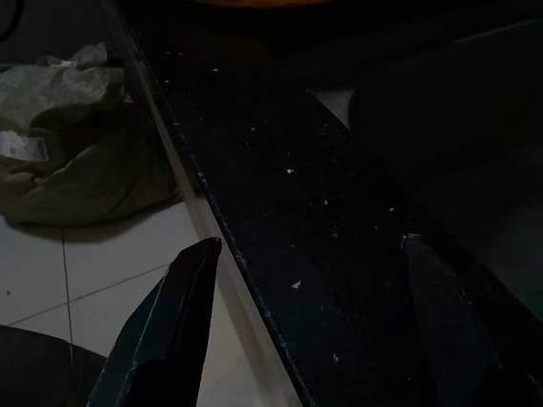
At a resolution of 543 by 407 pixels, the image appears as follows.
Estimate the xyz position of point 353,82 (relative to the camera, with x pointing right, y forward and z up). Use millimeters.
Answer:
(58, 263, 85)

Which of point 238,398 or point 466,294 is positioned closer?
point 466,294

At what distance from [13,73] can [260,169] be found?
1156 millimetres

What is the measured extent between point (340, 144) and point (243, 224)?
0.057 meters

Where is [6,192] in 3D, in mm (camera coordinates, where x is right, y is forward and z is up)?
(-754, 1112, 34)

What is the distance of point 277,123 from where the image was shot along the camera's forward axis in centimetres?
17.5

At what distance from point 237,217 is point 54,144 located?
107.0 centimetres

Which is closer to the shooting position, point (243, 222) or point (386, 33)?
point (243, 222)

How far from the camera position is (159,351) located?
0.070m

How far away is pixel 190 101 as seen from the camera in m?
0.197

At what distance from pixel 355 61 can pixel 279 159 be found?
5.72 inches

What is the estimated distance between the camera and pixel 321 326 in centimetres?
10.7

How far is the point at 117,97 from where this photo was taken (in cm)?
108.4

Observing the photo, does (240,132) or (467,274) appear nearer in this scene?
(467,274)

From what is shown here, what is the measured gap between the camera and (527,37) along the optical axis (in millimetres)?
328

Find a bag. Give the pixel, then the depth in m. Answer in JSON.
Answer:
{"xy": [62, 140], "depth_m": 1.045}

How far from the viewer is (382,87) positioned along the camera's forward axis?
0.286 m

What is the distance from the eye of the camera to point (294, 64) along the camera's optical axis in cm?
25.1
